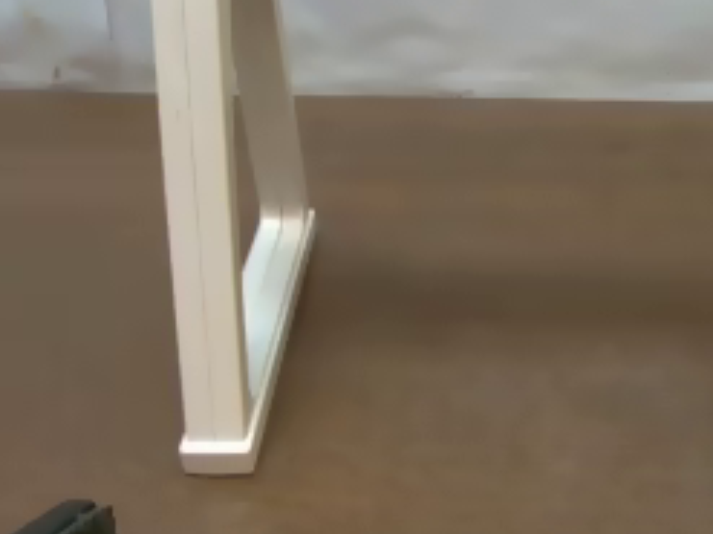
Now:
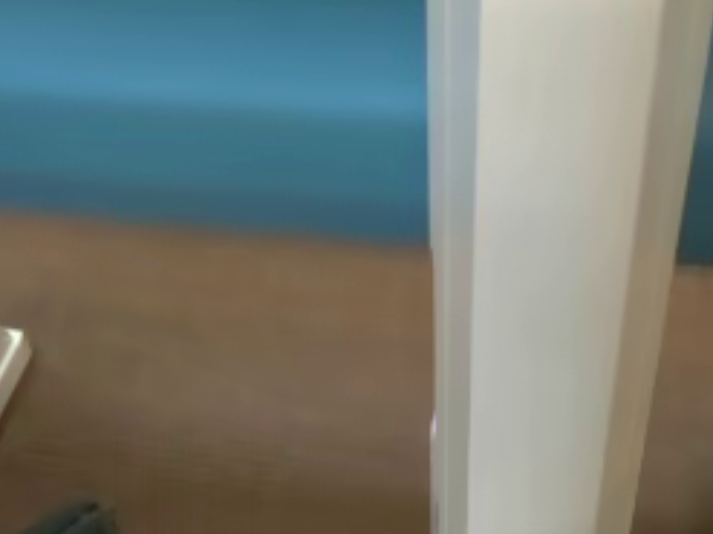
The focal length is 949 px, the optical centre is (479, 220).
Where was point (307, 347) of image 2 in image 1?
[513, 218]
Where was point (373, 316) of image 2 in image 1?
[554, 201]
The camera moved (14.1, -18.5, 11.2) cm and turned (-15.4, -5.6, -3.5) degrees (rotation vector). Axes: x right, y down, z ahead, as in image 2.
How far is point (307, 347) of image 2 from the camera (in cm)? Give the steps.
In image 1: (513, 218)
Lens distortion: small
With the camera's turn undone = (513, 218) rotated by (15.4, 5.6, 3.5) degrees = (618, -40)
Shift in y = -40 - 347 = -387 px
Pixels from centre = -40 - 220 = -260 px
Depth = (focal length * move down - pixels from centre * move ahead) / shift = (949 * (-18.5) - (-260) * 11.2) / (-387) = (-17556.5 - (-2912)) / (-387) = -14644.5 / (-387) = 37.8 cm
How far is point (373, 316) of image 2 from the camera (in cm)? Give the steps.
In image 1: (554, 201)
Lens distortion: small
With the camera's turn undone = (554, 201) rotated by (15.4, 5.6, 3.5) degrees = (663, -56)
Shift in y = -56 - 316 = -372 px
Pixels from centre = -56 - 220 = -276 px
Depth = (focal length * move down - pixels from centre * move ahead) / shift = (949 * (-18.5) - (-276) * 11.2) / (-372) = (-17556.5 - (-3091.2)) / (-372) = -14465.3 / (-372) = 38.9 cm
